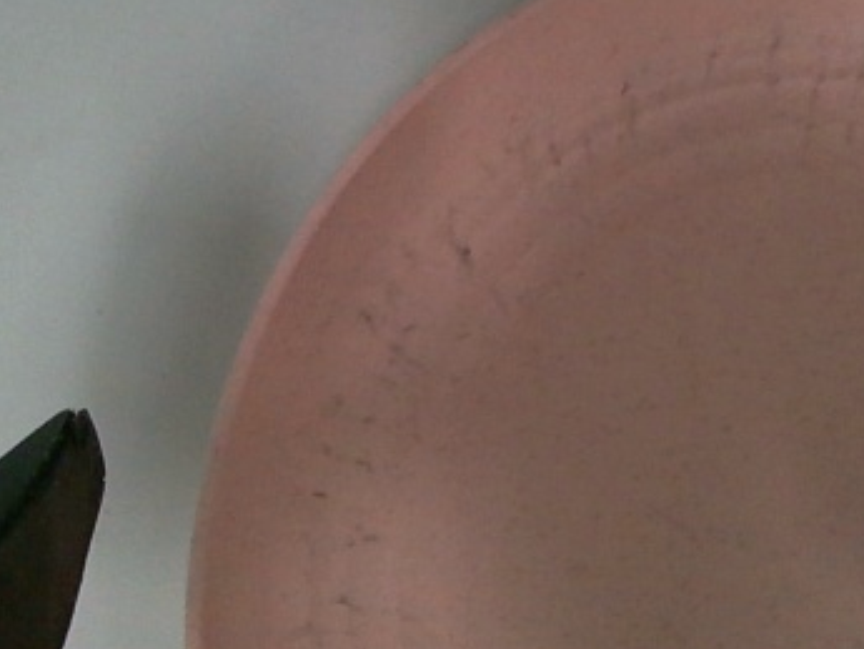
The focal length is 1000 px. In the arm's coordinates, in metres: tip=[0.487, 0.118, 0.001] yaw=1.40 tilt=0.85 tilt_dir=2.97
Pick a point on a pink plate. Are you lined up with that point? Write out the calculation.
Pink plate: at (609, 339)
Spot straight below the gripper: (434, 471)
Gap right in the picture ~ 0.031 m
Gap up in the picture ~ 0.024 m
Picture right, in the arm's axes = (cos(yaw), sin(yaw)) = (cos(1.40), sin(1.40)) = (0.170, 0.985)
Picture up, in the arm's axes = (-sin(yaw), cos(yaw)) = (-0.985, 0.170)
Move = gap right * picture right + gap up * picture up = 0.031 * (0.170, 0.985) + 0.024 * (-0.985, 0.170) = (-0.018, 0.035) m
Goal = tip + move = (0.487, 0.118) + (-0.018, 0.035) = (0.469, 0.153) m
Length of the move = sqrt((-0.018)**2 + 0.035**2) = 0.039 m
Lined up (within 0.02 m)? 0.039 >= 0.02, so no
